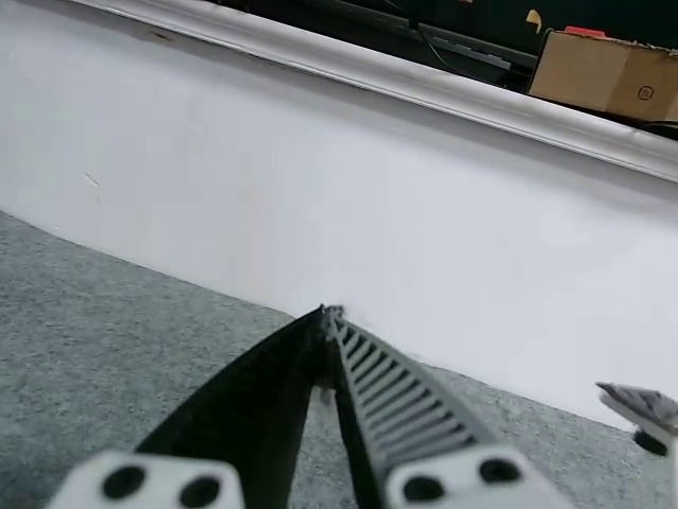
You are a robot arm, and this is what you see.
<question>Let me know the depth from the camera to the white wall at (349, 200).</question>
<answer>It's roughly 0.444 m from the lens.</answer>
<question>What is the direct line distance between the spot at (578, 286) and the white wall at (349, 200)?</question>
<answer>They're about 0.224 m apart.</answer>
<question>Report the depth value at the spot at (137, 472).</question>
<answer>About 0.077 m from the camera.</answer>
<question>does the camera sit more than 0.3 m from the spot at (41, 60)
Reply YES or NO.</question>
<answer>YES</answer>
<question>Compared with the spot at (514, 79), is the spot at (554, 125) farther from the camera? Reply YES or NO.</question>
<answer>NO</answer>
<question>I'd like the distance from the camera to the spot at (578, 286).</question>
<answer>It's roughly 0.438 m from the lens.</answer>
